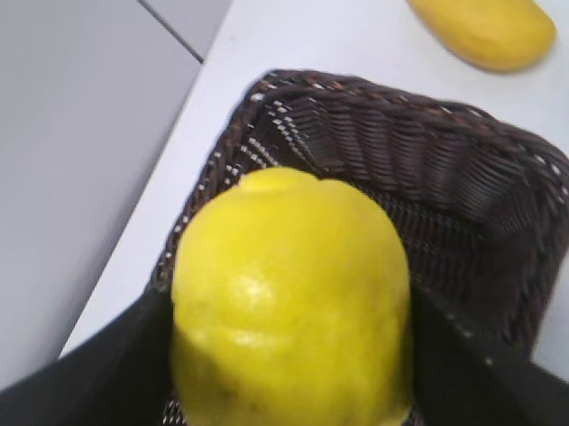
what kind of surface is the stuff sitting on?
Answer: It's on a plain white surface.
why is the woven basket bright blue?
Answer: It's not, it's dark brown.
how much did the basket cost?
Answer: Can't tell the basket's price from a photo.
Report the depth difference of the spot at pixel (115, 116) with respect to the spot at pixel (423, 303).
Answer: ~35.1 cm.
